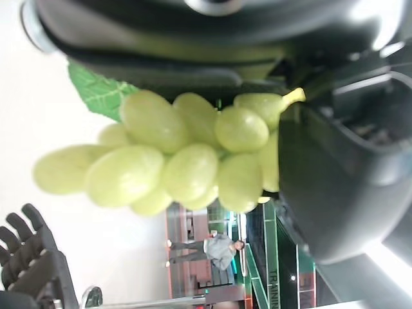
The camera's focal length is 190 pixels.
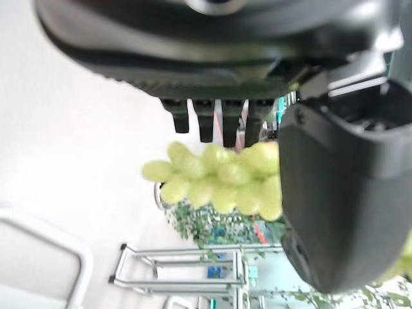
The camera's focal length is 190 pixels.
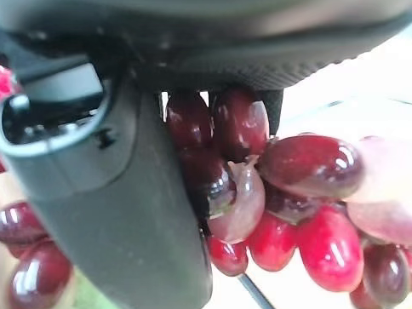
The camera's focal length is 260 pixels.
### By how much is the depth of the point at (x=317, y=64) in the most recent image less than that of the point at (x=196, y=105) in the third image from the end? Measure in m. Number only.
0.020

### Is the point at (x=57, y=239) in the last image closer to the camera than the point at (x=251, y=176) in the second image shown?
Yes

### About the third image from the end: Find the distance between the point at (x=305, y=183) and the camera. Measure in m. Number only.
0.066

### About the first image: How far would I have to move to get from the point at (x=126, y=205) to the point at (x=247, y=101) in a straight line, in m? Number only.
0.060

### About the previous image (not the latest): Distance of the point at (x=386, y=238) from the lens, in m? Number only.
0.061

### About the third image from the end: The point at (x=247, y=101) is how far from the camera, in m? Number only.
0.079

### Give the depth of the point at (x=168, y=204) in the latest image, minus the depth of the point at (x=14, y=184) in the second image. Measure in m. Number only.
-0.599

